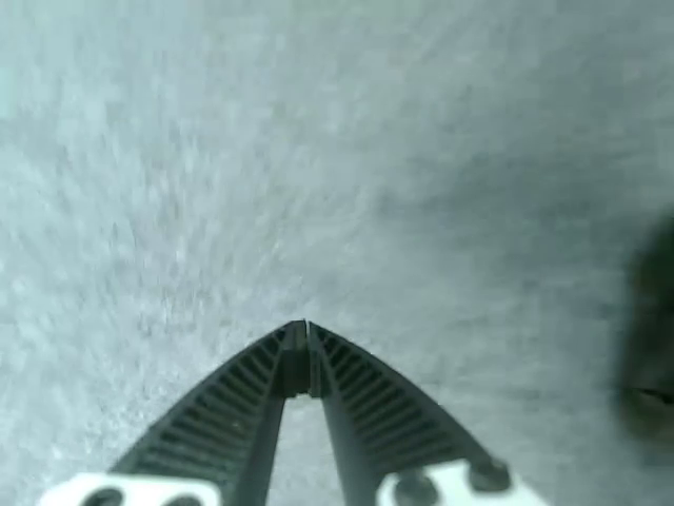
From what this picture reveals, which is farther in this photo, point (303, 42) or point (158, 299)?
point (158, 299)

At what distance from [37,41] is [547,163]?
23.7cm

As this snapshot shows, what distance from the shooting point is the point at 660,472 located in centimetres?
21.7

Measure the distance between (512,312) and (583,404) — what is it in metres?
0.05

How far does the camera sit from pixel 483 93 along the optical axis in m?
0.20

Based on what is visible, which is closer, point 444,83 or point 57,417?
point 444,83

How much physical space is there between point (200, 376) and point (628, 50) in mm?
240

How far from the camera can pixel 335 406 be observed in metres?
0.10

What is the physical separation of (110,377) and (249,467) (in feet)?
0.61

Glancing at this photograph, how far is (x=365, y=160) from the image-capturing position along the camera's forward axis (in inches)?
8.38

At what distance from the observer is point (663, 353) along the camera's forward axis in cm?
21.0

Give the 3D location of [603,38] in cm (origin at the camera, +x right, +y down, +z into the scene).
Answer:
(11.1, -8.9, 19.7)

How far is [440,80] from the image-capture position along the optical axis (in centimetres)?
20.5

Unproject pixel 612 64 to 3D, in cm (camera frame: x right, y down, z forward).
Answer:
(11.5, -7.9, 19.8)

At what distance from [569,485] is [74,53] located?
0.995ft

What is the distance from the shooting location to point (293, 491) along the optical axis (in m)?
0.23

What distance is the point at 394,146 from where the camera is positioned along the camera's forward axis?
211 millimetres

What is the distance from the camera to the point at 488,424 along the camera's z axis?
222 mm

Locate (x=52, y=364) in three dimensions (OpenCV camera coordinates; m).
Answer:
(-0.143, 0.055, 0.242)

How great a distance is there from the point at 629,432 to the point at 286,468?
0.16 meters
